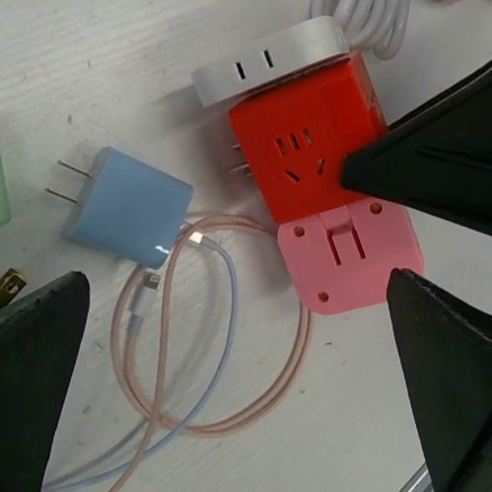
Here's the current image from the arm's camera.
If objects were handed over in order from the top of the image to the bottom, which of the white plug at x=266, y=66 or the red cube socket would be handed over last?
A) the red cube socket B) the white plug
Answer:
A
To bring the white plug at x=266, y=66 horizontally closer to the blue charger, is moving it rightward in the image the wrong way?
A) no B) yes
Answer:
B
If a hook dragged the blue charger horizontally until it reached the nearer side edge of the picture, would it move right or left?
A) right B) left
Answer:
B
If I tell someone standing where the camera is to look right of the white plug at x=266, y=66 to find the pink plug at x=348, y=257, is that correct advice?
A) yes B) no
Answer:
A
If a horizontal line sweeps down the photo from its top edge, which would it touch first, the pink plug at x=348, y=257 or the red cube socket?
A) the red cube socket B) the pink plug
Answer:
A
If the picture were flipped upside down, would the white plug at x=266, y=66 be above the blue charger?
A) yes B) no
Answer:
B
